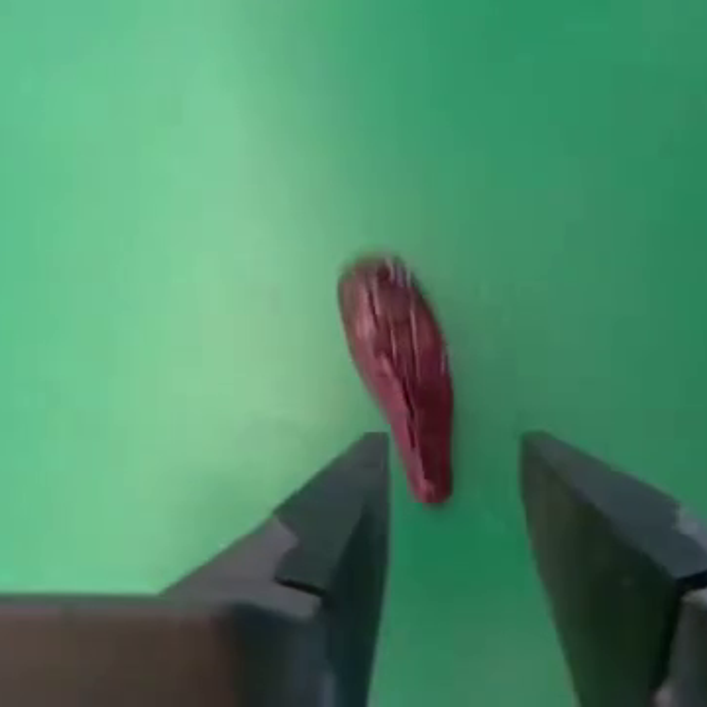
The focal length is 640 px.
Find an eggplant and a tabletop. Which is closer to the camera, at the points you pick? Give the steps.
Eggplant: at (399, 374), depth ≈ 15.0 cm
Tabletop: at (57, 234), depth ≈ 17.5 cm
Compare the depths: 15.0 < 17.5
Closer to the camera: eggplant
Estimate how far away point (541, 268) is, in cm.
18.0
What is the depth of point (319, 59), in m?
0.186
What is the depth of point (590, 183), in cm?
18.4
